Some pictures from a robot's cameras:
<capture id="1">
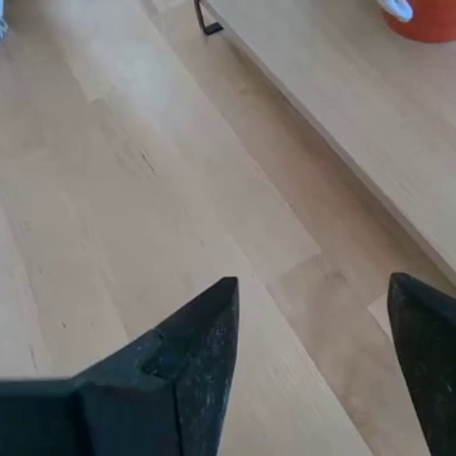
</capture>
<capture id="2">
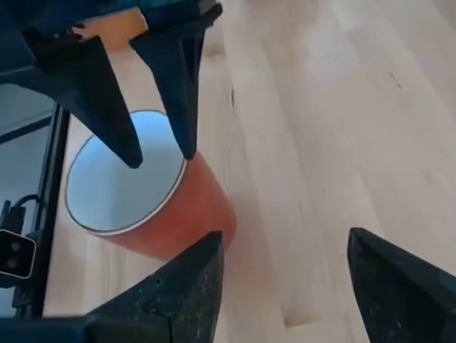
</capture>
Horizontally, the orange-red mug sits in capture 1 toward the right.
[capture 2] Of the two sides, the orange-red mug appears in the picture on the left.
